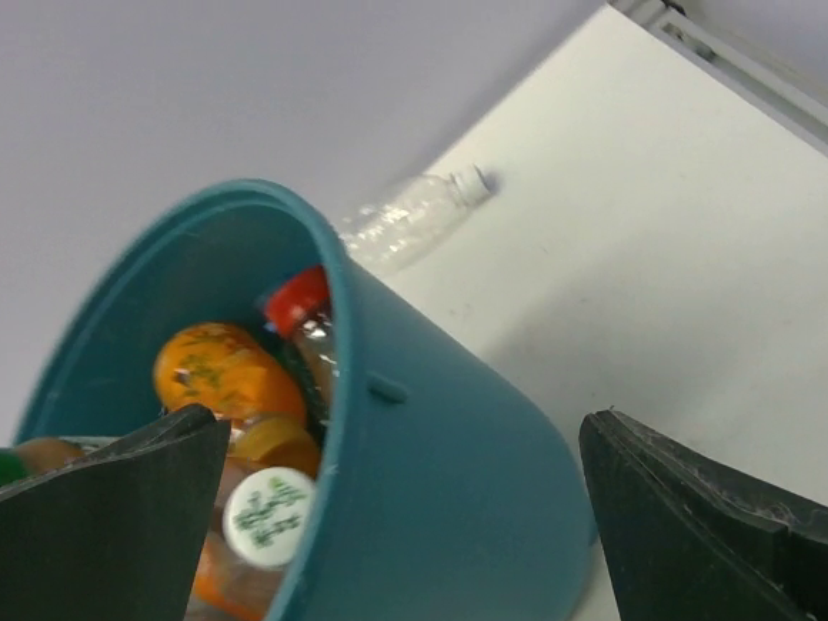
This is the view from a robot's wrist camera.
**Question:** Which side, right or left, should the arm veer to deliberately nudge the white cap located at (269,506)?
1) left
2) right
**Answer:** 1

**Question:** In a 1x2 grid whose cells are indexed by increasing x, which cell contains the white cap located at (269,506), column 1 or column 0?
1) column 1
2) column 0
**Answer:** 2

